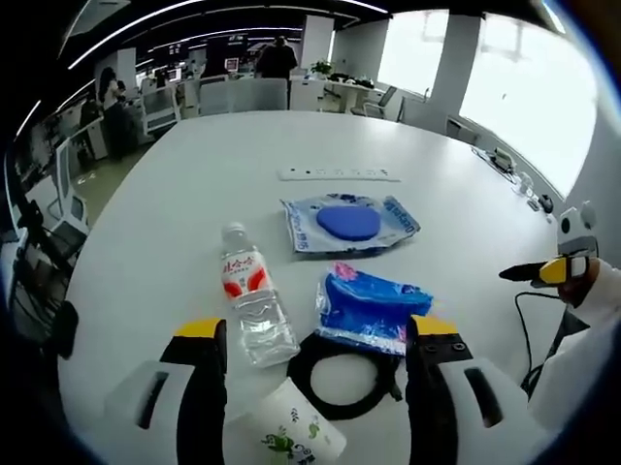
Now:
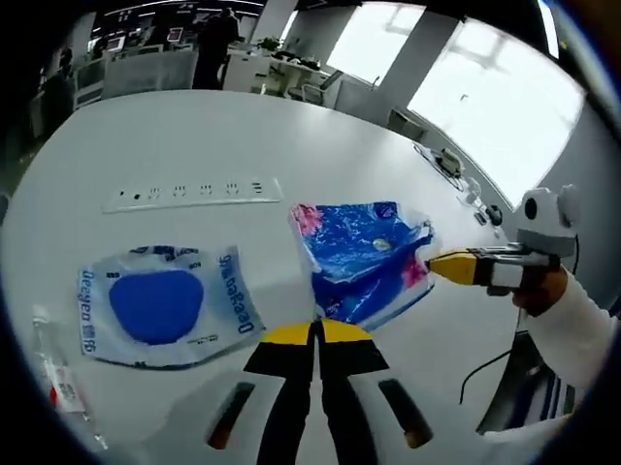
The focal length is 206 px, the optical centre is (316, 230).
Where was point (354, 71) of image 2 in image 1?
[405, 85]
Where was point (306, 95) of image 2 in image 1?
[367, 113]
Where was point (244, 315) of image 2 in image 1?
[407, 223]
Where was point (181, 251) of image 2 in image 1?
[359, 197]
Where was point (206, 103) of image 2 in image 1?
[312, 121]
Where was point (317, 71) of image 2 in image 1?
[372, 89]
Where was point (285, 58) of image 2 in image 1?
[341, 79]
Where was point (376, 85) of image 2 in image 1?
[428, 97]
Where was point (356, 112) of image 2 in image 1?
[419, 124]
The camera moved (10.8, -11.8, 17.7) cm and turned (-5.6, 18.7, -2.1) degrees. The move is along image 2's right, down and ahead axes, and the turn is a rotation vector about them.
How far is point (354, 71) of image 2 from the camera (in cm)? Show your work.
Same point in image 1: (405, 85)
Lens distortion: too large to triangulate
Depth: about 266.6 cm
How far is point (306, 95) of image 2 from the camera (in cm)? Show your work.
Same point in image 1: (367, 113)
Lens distortion: too large to triangulate
Depth: about 224.4 cm
